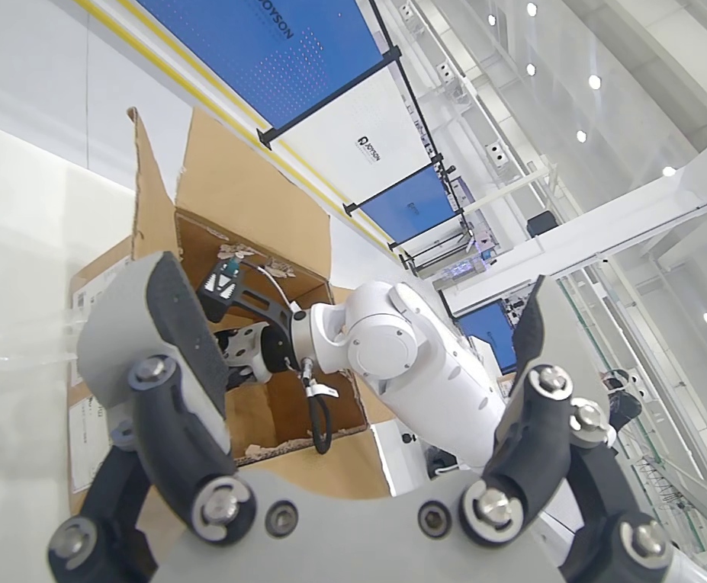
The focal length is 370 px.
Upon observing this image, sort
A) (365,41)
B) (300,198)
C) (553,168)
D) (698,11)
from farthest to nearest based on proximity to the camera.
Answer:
(553,168) → (698,11) → (365,41) → (300,198)

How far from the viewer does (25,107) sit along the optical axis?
1081 millimetres

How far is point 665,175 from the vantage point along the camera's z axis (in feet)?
14.960

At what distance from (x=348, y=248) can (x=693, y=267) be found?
18.314 feet

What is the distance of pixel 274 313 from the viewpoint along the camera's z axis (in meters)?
0.396

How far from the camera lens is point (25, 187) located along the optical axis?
381 mm

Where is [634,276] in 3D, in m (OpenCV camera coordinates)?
(4.704, -0.242, 5.885)

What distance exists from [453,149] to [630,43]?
2.727m

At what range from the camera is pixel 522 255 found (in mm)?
5425

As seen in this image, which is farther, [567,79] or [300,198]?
[567,79]

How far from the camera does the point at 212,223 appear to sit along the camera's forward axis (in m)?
0.381

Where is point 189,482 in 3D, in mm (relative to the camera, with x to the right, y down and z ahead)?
(-30, 35, 68)

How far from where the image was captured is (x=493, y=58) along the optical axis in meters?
5.821

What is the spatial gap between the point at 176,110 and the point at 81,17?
20.95 inches

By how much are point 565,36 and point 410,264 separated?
4033 mm

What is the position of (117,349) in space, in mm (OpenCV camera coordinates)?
(-53, 13, 82)

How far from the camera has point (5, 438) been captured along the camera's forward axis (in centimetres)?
29.2

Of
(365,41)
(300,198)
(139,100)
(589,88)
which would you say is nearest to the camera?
(300,198)

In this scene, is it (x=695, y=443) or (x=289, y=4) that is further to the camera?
(x=695, y=443)

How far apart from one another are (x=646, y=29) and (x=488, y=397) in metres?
6.177

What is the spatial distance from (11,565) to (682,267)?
7534mm

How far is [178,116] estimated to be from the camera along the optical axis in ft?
6.034

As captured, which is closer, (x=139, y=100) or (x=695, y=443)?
(x=139, y=100)
